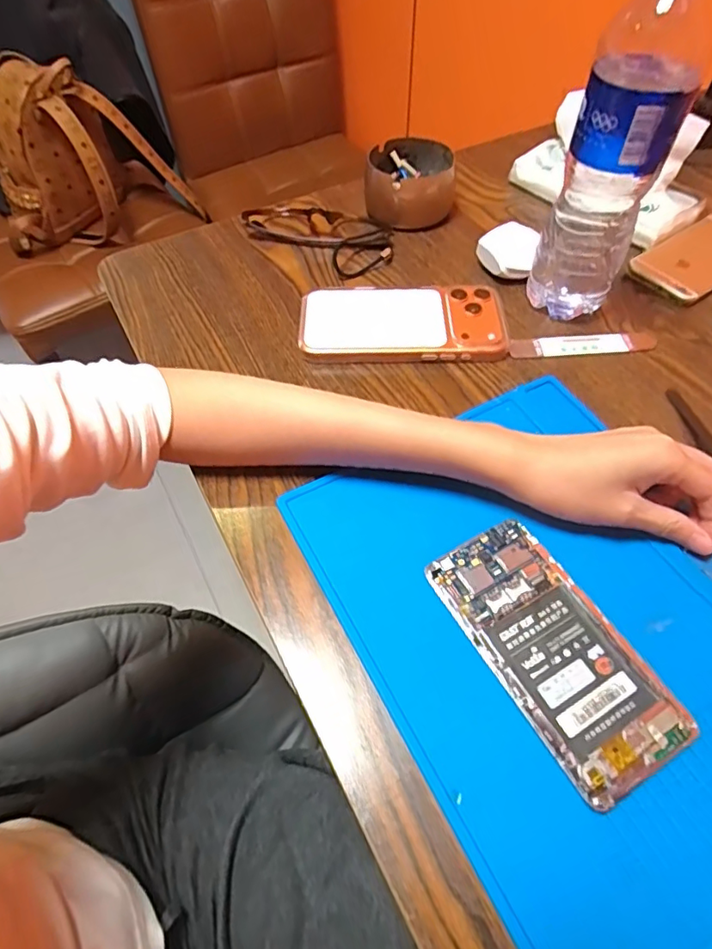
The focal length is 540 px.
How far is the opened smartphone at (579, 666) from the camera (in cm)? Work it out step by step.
Edges: (461, 544), (650, 777)
True size across the view ≈ 16.1 cm
Size in pixels = √((650 − 461)² + (777 − 544)²) = 300 px
Depth = focal length × true size / size in pixels = 540 × 16.1 / 300 = 29.0 cm
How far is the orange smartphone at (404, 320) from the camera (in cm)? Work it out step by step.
Edges: (299, 325), (505, 323)
True size across the view ≈ 16.8 cm
Size in pixels = √((505 − 299)² + (325 − 323)²) = 206 px
Depth = focal length × true size / size in pixels = 540 × 16.8 / 206 = 44.0 cm
